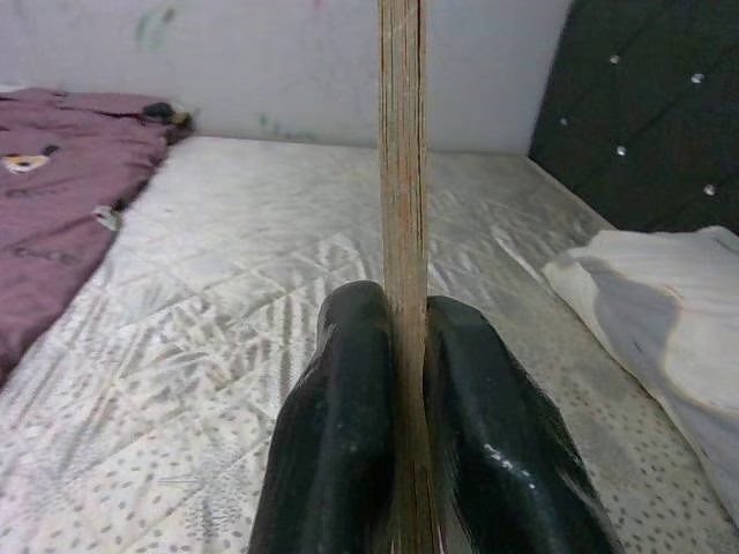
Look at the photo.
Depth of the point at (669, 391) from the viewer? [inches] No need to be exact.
23 in
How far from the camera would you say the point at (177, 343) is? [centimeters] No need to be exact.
64 cm
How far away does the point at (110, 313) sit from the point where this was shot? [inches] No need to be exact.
27 in
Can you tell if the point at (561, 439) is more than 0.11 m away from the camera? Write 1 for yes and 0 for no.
0
